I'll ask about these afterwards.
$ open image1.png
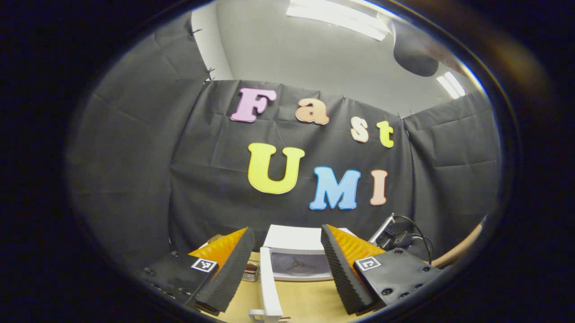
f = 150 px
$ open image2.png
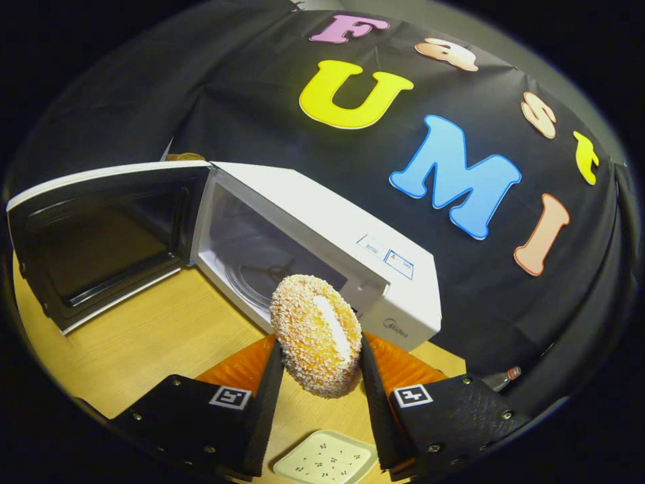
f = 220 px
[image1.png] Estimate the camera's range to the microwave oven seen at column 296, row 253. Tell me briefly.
42.3 cm.
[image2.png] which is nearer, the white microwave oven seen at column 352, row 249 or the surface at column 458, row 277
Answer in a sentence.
The white microwave oven seen at column 352, row 249 is closer to the camera.
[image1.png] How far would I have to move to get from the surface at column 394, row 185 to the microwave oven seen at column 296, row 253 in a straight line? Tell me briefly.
Around 104.3 cm, point to point.
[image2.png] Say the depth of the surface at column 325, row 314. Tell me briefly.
Approximately 12.3 cm.
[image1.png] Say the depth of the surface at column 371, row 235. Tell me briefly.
Roughly 85.9 cm from the viewpoint.
